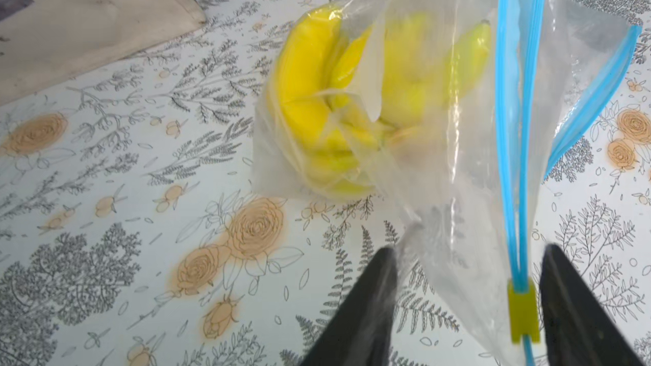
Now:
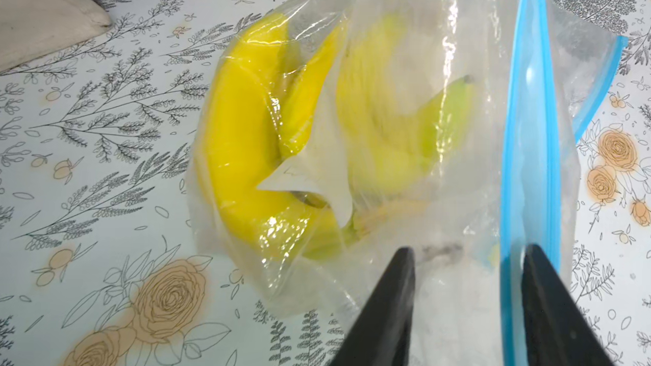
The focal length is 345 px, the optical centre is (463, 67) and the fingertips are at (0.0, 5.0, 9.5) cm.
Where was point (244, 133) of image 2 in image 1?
[304, 73]
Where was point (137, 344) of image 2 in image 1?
[232, 259]
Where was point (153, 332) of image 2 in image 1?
[243, 250]
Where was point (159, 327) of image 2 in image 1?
[248, 247]
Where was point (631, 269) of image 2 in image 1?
[650, 226]
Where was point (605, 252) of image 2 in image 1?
[626, 210]
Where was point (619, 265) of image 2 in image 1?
[639, 222]
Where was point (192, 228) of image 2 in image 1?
[271, 174]
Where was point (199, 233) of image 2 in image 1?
[272, 170]
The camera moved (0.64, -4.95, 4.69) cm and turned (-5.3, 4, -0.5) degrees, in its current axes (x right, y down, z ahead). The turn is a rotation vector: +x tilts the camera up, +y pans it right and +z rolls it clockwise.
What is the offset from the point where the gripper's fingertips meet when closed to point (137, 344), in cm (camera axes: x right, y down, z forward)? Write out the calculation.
In image 1: (232, 259)
Lens distortion: small
With the camera's turn undone = (232, 259) rotated by (5.3, -4, 0.5) degrees = (206, 225)
Parallax in y = 225 − 344 = -119 px
Pixels from centre = 225 − 67 = 158 px
Depth = (focal length × move down − pixels from centre × move ahead) / parallax = (345 × (-4.95) − 158 × 4.69) / (-119) = (-1707.75 − 741.02) / (-119) = -2448.77 / (-119) = 20.6 cm
Right of the camera ≈ -19.6 cm
Down from the camera ≈ 15.6 cm
From the fingertips = (right, down, depth) − fingertips = (-19.6, 15.6, 20.6) − (0.0, 5.0, 9.5) = (-19.6, 10.6, 11.1) cm
Between the fingers? no
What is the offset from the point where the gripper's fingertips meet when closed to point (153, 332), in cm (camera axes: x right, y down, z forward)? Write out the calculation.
In image 1: (243, 250)
Lens distortion: small
With the camera's turn undone = (243, 250) rotated by (5.3, -4, 0.5) degrees = (217, 216)
Parallax in y = 216 − 332 = -116 px
Pixels from centre = 216 − 67 = 149 px
Depth = (focal length × move down − pixels from centre × move ahead) / parallax = (345 × (-4.95) − 149 × 4.69) / (-116) = (-1707.75 − 698.81) / (-116) = -2406.56 / (-116) = 20.7 cm
Right of the camera ≈ -18.7 cm
Down from the camera ≈ 14.9 cm
From the fingertips = (right, down, depth) − fingertips = (-18.7, 14.9, 20.7) − (0.0, 5.0, 9.5) = (-18.7, 9.9, 11.2) cm
Between the fingers? no
